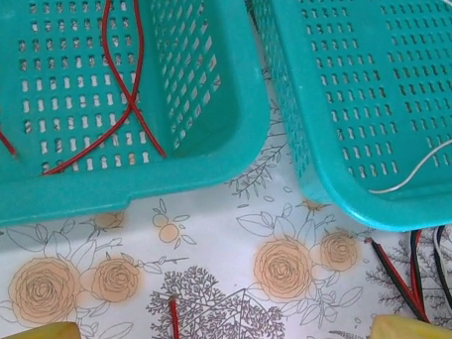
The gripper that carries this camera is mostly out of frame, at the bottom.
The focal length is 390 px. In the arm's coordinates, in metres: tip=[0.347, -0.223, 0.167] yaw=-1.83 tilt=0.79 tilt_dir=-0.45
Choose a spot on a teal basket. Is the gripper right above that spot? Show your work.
Teal basket: at (11, 25)
Spot straight below the gripper: (179, 331)
Gap right in the image ~ -0.121 m
Gap up in the image ~ 0.202 m
Image right, in the arm's axes = (cos(yaw), sin(yaw)) = (cos(-1.83), sin(-1.83)) = (-0.256, -0.967)
Image up, in the arm's axes = (-sin(yaw), cos(yaw)) = (0.967, -0.256)
Move = gap right * image right + gap up * image up = -0.121 * (-0.256, -0.967) + 0.202 * (0.967, -0.256) = (0.226, 0.065) m
New position = tip + move = (0.347, -0.223) + (0.226, 0.065) = (0.573, -0.158) m
Distance to move = sqrt(0.226**2 + 0.065**2) = 0.235 m
Lined up (within 0.02 m)? 0.235 >= 0.02, so no
